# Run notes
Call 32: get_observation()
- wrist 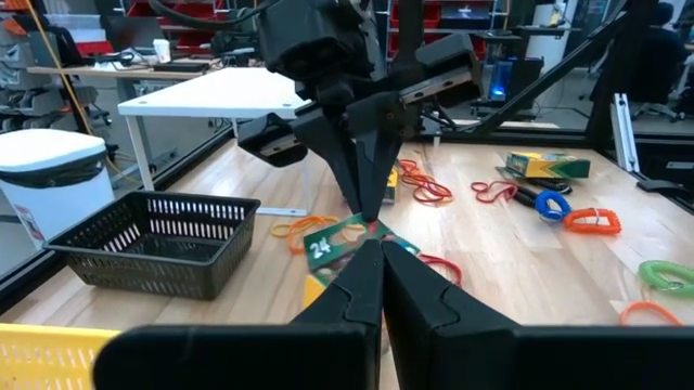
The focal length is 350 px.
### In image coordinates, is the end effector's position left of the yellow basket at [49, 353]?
no

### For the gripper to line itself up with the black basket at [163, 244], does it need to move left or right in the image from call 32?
left

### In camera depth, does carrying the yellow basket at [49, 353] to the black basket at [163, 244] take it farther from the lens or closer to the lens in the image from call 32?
farther

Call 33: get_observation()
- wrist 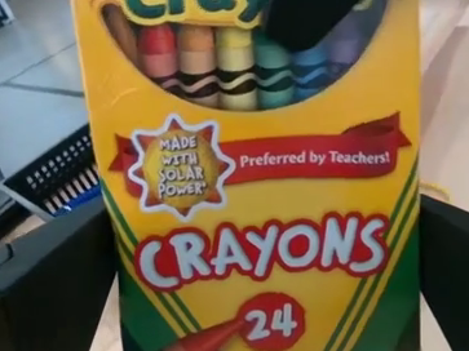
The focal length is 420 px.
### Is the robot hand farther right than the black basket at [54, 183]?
yes

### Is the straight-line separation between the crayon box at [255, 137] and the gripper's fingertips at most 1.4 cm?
no

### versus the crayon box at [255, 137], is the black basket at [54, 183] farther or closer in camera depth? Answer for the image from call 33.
farther

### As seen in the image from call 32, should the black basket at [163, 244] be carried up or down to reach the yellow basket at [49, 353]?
down

